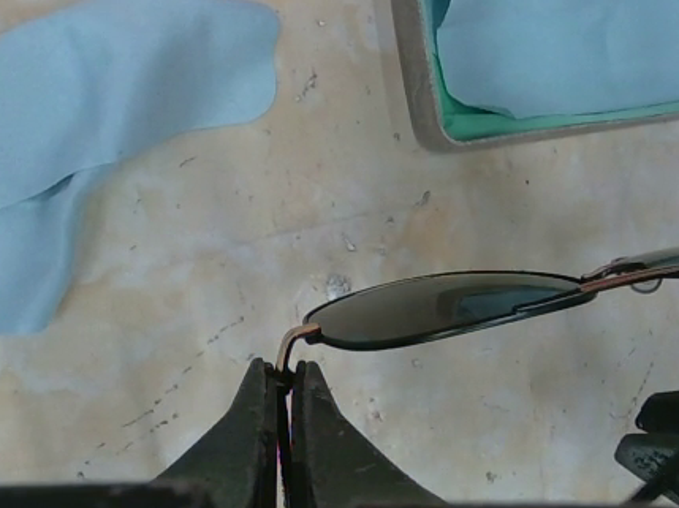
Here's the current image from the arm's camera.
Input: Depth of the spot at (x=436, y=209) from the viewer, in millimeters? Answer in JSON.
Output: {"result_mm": 216}
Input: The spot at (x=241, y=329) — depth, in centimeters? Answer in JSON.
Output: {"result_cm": 19.1}
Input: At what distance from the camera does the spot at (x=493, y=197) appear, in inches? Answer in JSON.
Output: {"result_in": 8.8}
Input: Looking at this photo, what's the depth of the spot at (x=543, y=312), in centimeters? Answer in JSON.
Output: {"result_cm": 12.8}
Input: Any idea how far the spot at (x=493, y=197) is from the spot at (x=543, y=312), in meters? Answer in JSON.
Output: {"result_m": 0.102}
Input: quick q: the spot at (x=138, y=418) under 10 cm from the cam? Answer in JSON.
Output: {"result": false}
